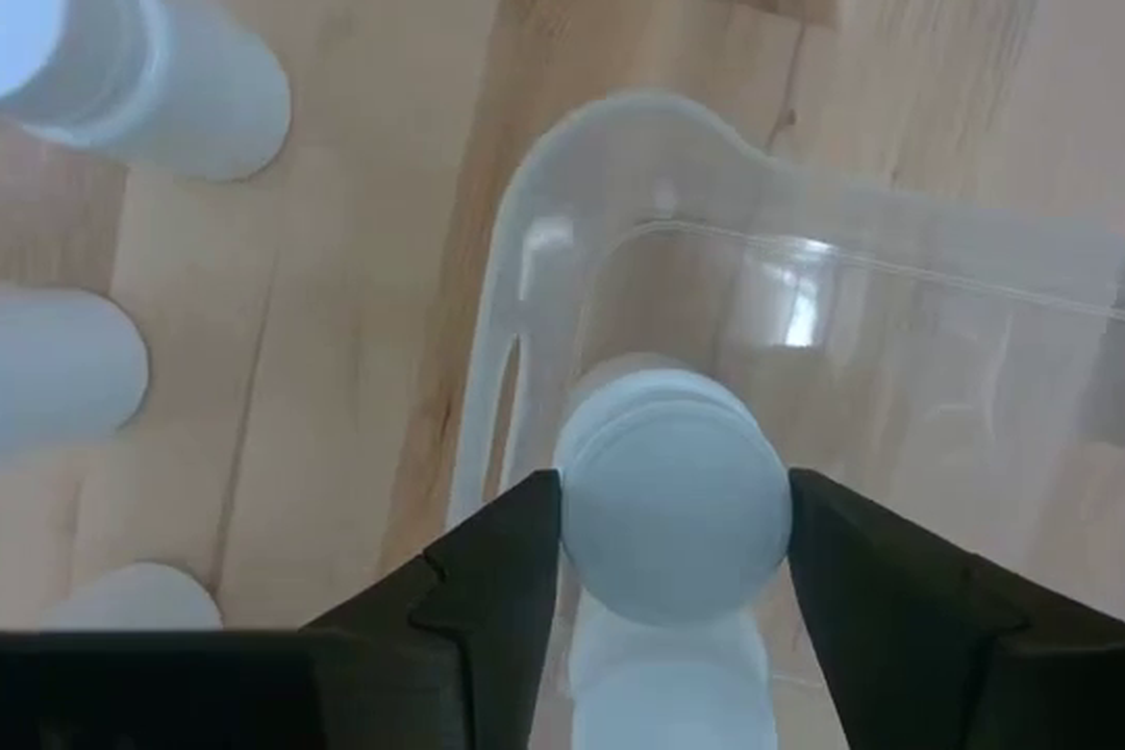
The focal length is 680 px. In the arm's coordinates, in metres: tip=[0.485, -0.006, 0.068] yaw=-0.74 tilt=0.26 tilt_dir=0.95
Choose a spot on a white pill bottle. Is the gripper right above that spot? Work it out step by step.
White pill bottle: pixel (667, 490)
Spot straight below the gripper: (671, 497)
Error right in the picture ≈ -0.001 m
Error up in the picture ≈ 0.002 m
Picture right, in the arm's axes = (cos(yaw), sin(yaw)) = (cos(-0.74), sin(-0.74)) = (0.738, -0.674)
Picture up, in the arm's axes = (-sin(yaw), cos(yaw)) = (0.674, 0.738)
Move = error right × picture right + error up × picture up = -0.001 × (0.738, -0.674) + 0.002 × (0.674, 0.738) = (0.001, 0.002) m
Target = tip + move = (0.485, -0.006) + (0.001, 0.002) = (0.486, -0.004) m
Length of the move = √(0.001² + 0.002²) = 0.002 m
Lined up (within 0.02 m)? 0.002 < 0.02, so yes
